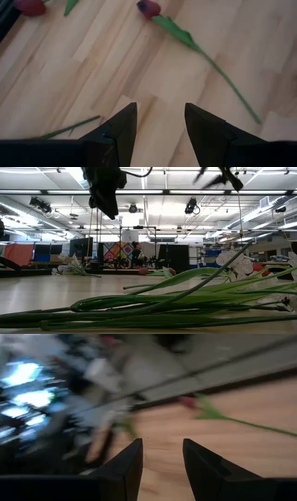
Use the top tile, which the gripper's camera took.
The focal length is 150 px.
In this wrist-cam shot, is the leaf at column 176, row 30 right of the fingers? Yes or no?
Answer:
yes
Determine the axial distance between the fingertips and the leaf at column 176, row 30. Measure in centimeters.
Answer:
22.2 centimeters
